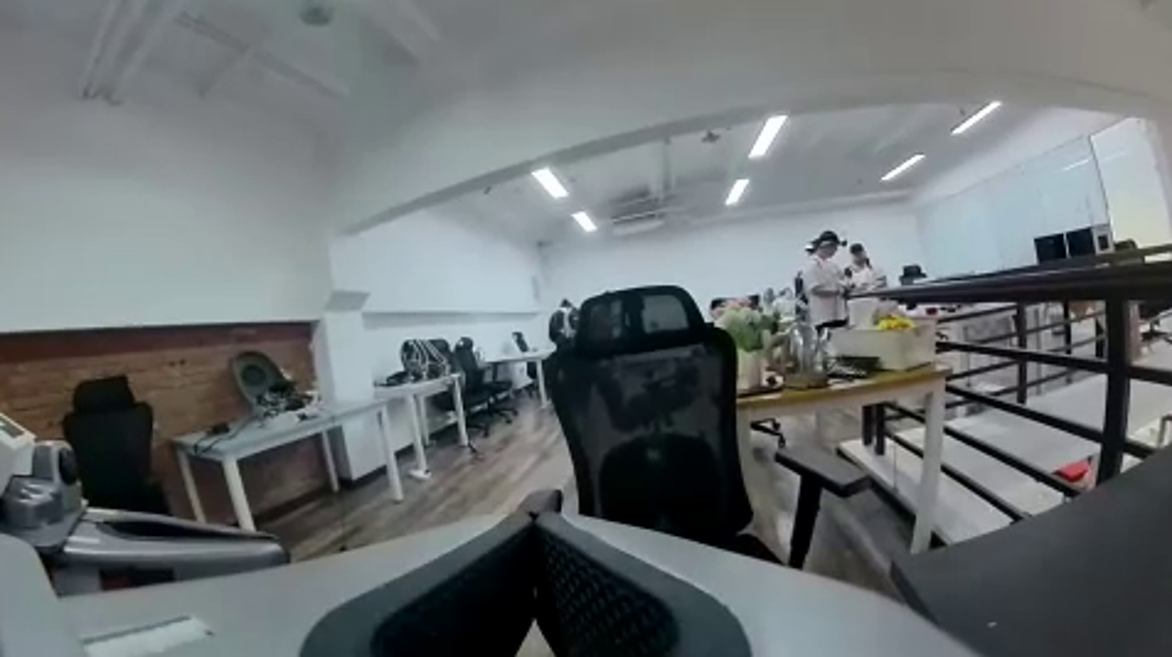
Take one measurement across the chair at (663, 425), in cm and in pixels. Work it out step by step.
Actual span ≈ 47.1 cm
Edge pixels: (564, 440), (737, 414)
Span in the image = √((737 - 564)² + (440 - 414)²) = 175 px
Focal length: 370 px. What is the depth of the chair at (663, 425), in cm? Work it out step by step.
Distance from the camera = focal length · actual span / span in the image = 370 · 47.1 / 175 = 99.6 cm
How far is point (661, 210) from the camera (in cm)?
582.7
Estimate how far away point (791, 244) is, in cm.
531.2
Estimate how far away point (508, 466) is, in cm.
300.1
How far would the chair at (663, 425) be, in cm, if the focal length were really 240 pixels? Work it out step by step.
Distance from the camera = focal length · actual span / span in the image = 240 · 47.1 / 175 = 64.6 cm
